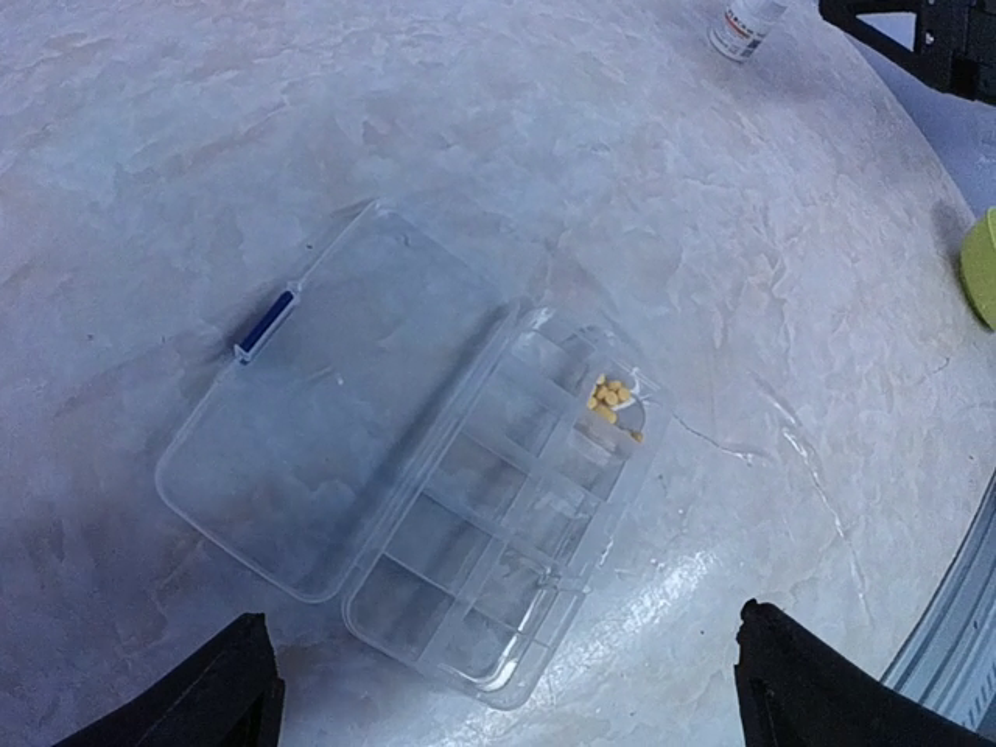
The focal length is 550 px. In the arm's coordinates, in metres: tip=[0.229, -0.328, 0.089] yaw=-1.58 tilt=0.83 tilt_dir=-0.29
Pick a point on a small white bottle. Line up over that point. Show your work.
Small white bottle: pixel (744, 24)
Going straight down, the gripper lands at: (433, 608)
Error right in the picture ≈ 0.189 m
Error up in the picture ≈ 0.329 m
Picture right, in the arm's axes = (cos(yaw), sin(yaw)) = (cos(-1.58), sin(-1.58)) = (-0.009, -1.000)
Picture up, in the arm's axes = (-sin(yaw), cos(yaw)) = (1.000, -0.009)
Move = error right × picture right + error up × picture up = 0.189 × (-0.009, -1.000) + 0.329 × (1.000, -0.009) = (0.327, -0.192) m
Target = tip + move = (0.229, -0.328) + (0.327, -0.192) = (0.556, -0.520) m
Length of the move = √(0.327² + (-0.192)²) = 0.379 m
Lined up before the move (within 0.02 m)? 0.379 ≥ 0.02, so no
